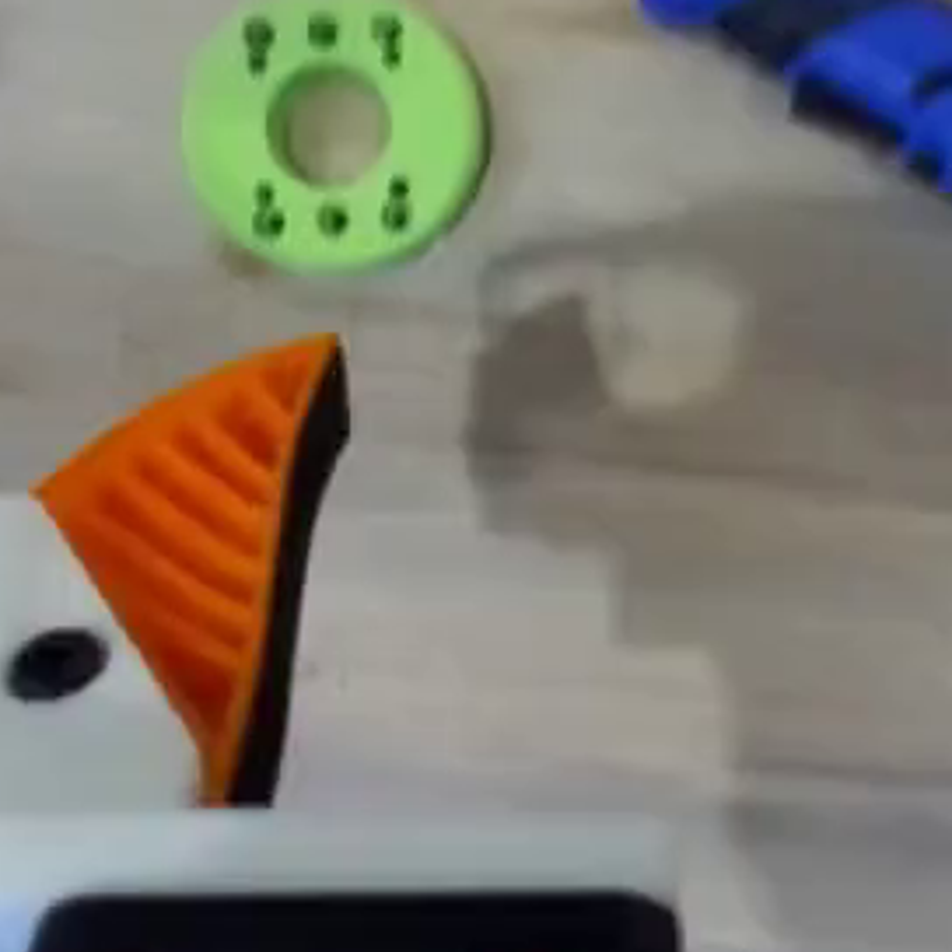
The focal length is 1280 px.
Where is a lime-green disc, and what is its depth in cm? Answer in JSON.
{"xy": [330, 29], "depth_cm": 38.9}
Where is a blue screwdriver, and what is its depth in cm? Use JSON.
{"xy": [904, 71], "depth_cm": 36.7}
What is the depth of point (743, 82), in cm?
40.5
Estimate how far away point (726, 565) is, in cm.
40.3
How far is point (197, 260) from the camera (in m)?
0.400
